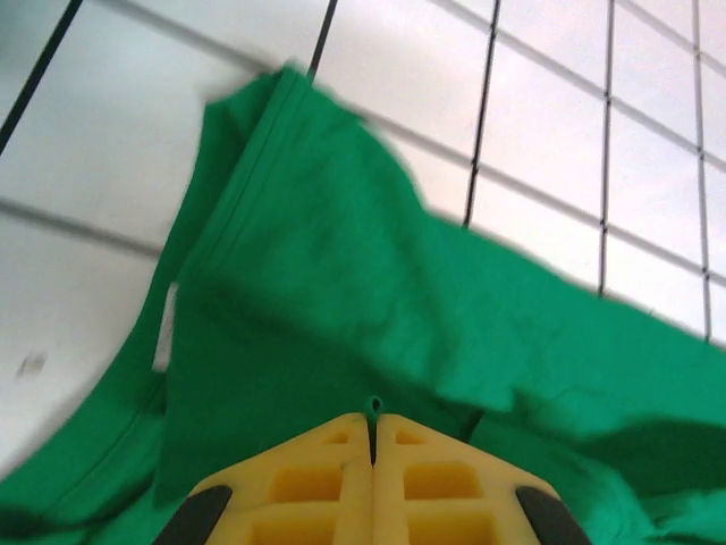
Question: I'd like the distance from the camera to pixel 701,334.
Answer: 296 mm

Question: Which of these is closer to the viewer: pixel 157,295 or pixel 512,510?
Answer: Pixel 512,510

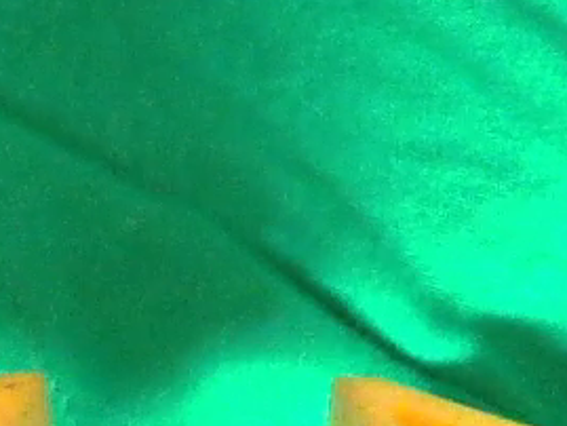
Question: I'd like the distance from the camera to pixel 555,311.
Answer: 143 mm

